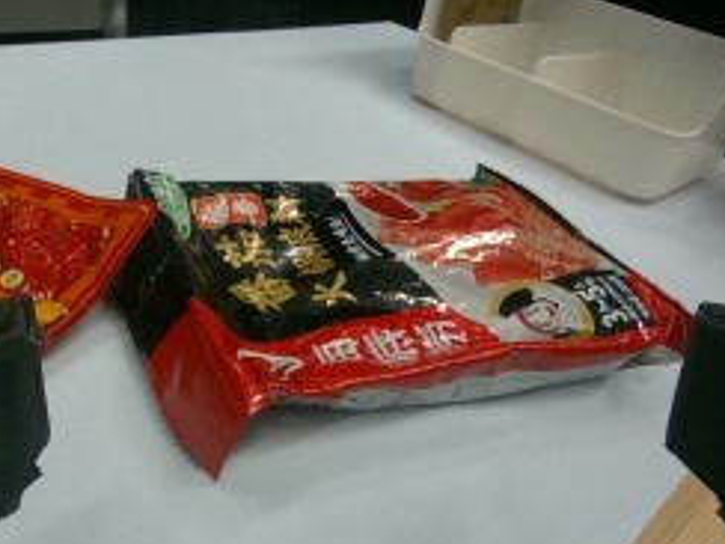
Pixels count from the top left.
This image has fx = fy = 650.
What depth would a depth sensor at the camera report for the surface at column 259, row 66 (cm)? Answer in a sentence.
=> It's roughly 53.2 cm from the lens.
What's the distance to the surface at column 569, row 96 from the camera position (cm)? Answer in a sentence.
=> The depth is 44.4 cm.
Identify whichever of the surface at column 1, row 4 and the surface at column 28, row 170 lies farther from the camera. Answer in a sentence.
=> I'd go with the surface at column 1, row 4.
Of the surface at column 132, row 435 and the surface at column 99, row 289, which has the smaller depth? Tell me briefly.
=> Should be the surface at column 132, row 435.
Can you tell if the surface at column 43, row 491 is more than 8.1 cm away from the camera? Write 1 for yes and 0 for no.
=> 1
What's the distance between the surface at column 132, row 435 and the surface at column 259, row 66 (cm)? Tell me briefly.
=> 40.2 cm or so.
